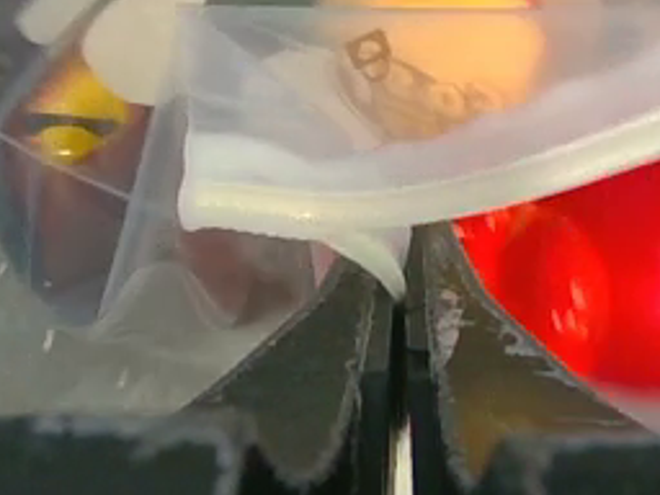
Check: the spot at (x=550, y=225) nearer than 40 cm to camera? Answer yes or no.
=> yes
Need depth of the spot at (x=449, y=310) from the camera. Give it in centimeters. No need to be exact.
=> The distance between the lens and the spot at (x=449, y=310) is 10 cm.
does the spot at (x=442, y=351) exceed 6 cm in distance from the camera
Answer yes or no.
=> yes
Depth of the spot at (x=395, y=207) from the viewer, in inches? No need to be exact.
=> From where the picture was taken, the spot at (x=395, y=207) is about 4 in away.
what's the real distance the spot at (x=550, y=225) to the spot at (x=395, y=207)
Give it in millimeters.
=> The segment joining the spot at (x=550, y=225) and the spot at (x=395, y=207) has a length of 113 mm.
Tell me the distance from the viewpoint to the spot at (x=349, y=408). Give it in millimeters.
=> The depth of the spot at (x=349, y=408) is 82 mm.
